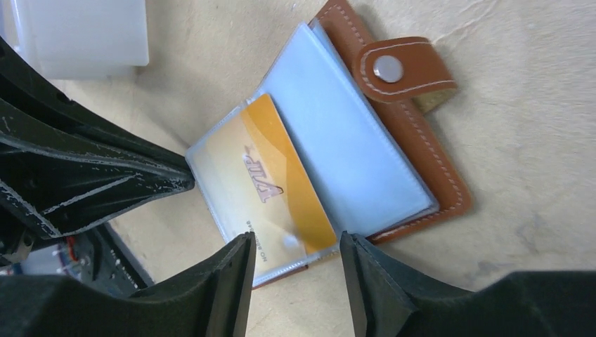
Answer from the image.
**Could you estimate how far the gold VIP card is from the fingertips of the gripper, in cm? Spell it out.**
three centimetres

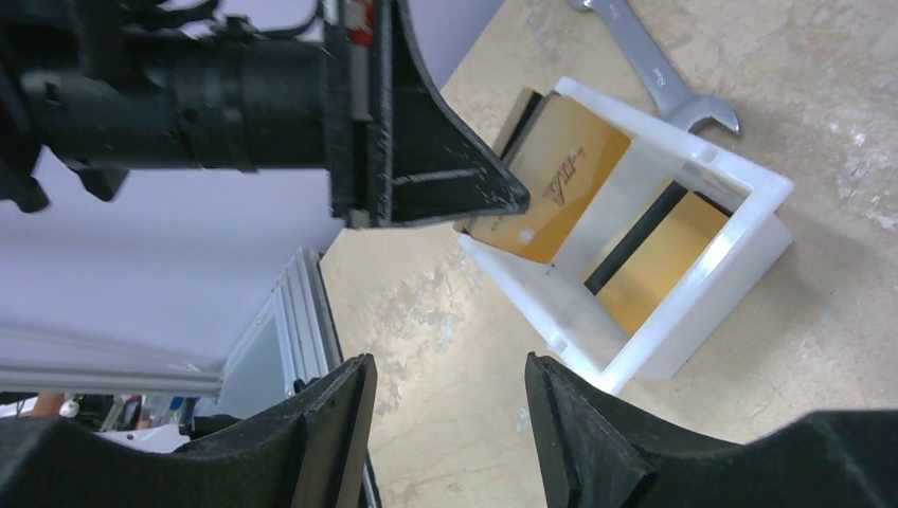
**Could you estimate how far the wrench is from the fingertips of the gripper, in cm? Spell it out.**
twenty-four centimetres

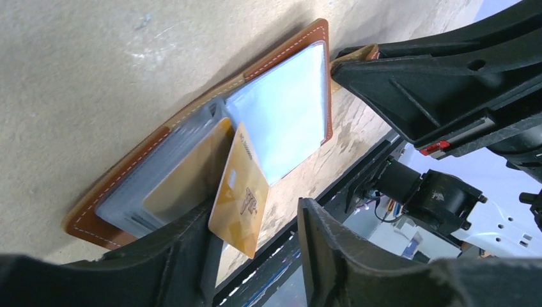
**Could you estimate how far the gold credit card @ (188, 185) is from the fingertips of the gripper, in cm? Spell it out.**
four centimetres

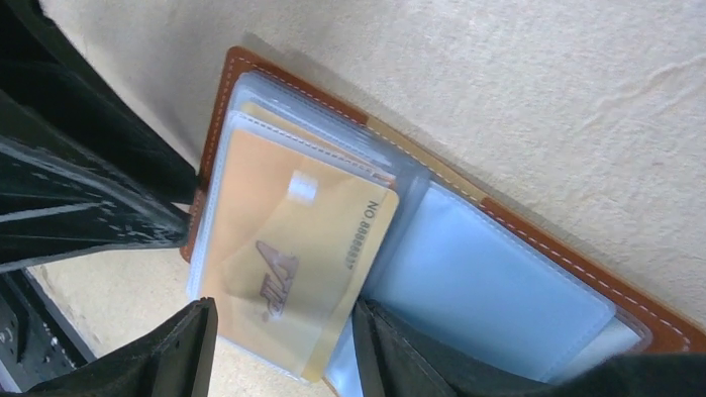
**Could you estimate how far the gold card @ (302, 215) is from the fingertips of the gripper, in cm? Spell it out.**
three centimetres

